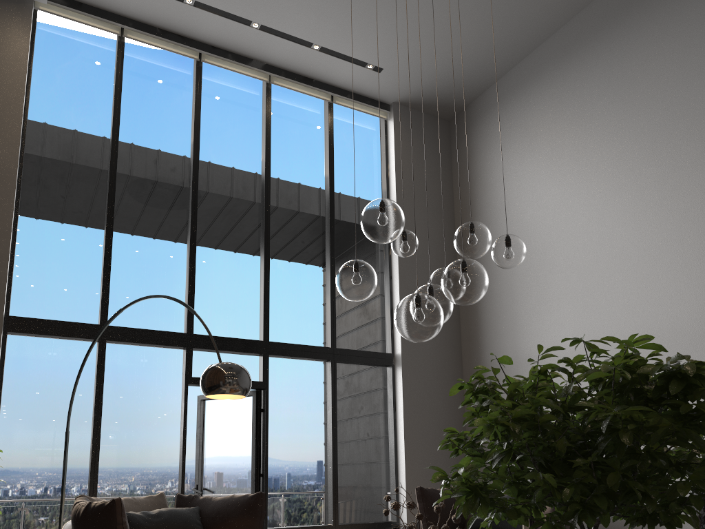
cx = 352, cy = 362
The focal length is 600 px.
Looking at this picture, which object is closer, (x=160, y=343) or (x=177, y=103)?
(x=160, y=343)

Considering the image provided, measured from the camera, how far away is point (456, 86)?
25.7 ft

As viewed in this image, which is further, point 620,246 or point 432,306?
point 620,246

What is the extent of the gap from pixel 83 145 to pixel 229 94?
1893 millimetres

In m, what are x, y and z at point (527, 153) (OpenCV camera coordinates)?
(2.08, -2.48, 7.15)

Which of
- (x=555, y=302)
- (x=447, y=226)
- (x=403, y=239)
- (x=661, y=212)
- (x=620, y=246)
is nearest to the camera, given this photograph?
(x=403, y=239)

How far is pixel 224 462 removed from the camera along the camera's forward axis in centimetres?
681

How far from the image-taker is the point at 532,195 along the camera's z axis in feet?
23.1

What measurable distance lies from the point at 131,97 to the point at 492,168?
438cm

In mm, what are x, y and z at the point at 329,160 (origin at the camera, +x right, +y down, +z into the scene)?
(-293, -2573, 7660)

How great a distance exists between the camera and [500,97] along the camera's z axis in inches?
302

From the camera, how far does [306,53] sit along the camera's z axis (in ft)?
23.5

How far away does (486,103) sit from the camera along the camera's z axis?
25.9ft

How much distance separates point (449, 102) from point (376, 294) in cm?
286

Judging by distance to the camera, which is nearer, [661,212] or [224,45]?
[661,212]

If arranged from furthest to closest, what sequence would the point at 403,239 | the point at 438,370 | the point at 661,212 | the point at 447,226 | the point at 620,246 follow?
the point at 447,226 > the point at 438,370 > the point at 620,246 > the point at 661,212 > the point at 403,239

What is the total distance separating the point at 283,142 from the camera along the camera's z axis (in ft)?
24.6

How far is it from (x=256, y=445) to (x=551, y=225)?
409 cm

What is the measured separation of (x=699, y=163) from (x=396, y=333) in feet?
12.1

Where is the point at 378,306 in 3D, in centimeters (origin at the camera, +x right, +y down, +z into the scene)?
(33, -72, 776)

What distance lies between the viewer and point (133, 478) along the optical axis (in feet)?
19.6

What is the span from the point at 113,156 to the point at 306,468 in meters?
3.95

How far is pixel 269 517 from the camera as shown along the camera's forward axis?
6.57 meters
